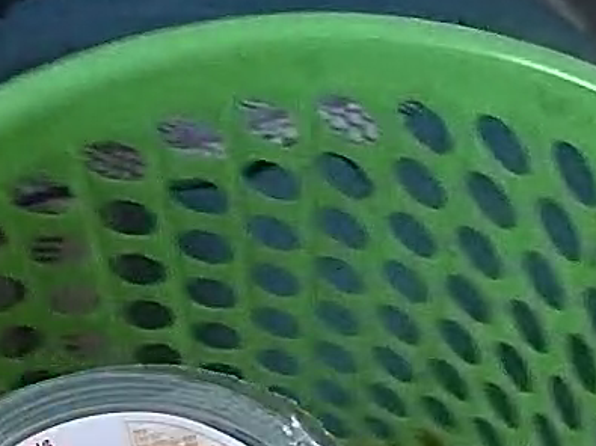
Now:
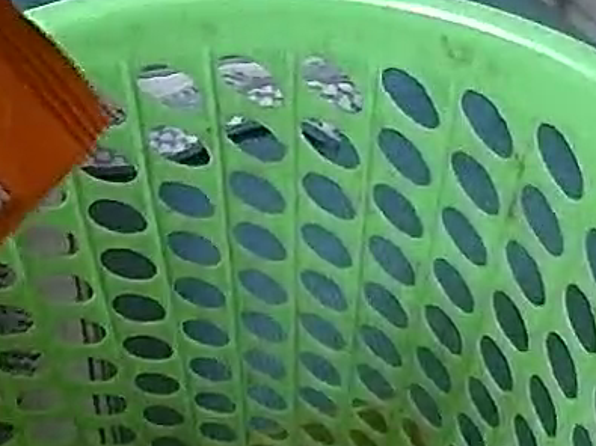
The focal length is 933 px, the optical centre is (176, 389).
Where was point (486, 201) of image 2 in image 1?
[568, 247]
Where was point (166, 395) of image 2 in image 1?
hidden
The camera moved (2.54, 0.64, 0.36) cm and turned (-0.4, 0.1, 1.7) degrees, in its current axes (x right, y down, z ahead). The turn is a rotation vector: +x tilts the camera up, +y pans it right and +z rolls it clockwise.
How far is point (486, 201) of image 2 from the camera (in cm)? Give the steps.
Match in image 1: (568, 247)
Lens distortion: too large to triangulate
Depth ≈ 25.0 cm
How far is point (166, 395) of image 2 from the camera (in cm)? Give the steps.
Match in image 1: hidden, so can't triangulate
Depth ≈ 34.3 cm
